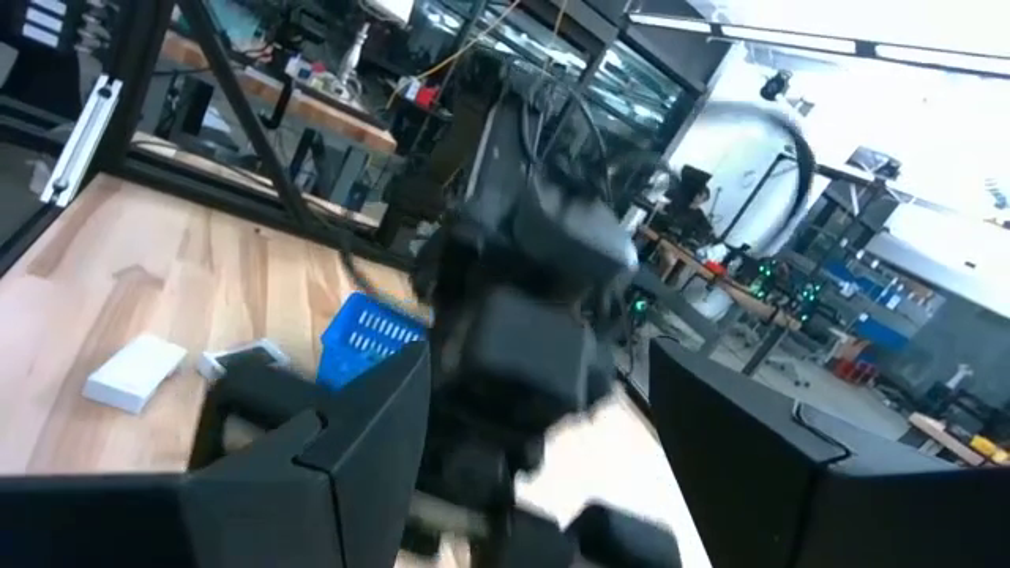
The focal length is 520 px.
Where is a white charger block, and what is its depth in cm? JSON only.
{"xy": [120, 385], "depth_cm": 32.7}
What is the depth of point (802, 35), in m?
3.49
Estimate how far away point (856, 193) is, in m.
4.28
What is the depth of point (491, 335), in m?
0.17
